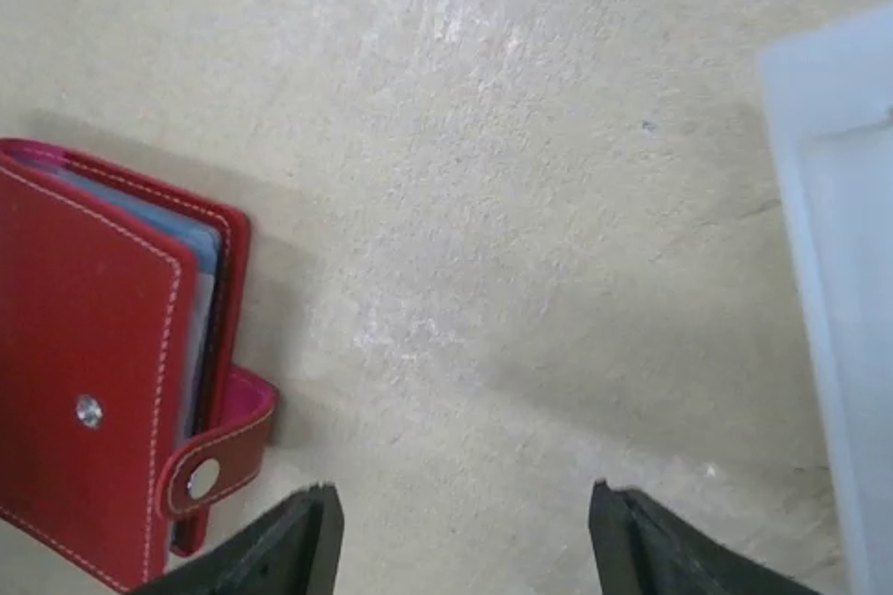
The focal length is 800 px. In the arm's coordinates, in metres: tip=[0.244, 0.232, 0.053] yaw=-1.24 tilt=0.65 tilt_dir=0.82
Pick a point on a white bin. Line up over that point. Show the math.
White bin: at (871, 360)
Spot straight below the gripper: (531, 403)
Offset right in the picture: about 0.065 m
Offset up in the picture: about 0.027 m
Picture right, in the arm's axes = (cos(yaw), sin(yaw)) = (cos(-1.24), sin(-1.24)) = (0.325, -0.946)
Picture up, in the arm's axes = (-sin(yaw), cos(yaw)) = (0.946, 0.325)
Move = offset right * picture right + offset up * picture up = 0.065 * (0.325, -0.946) + 0.027 * (0.946, 0.325) = (0.047, -0.053) m
Target = tip + move = (0.244, 0.232) + (0.047, -0.053) = (0.291, 0.179) m
Distance to move = sqrt(0.047^2 + (-0.053)^2) = 0.071 m
Lined up already (within 0.02 m)? 0.071 >= 0.02, so no
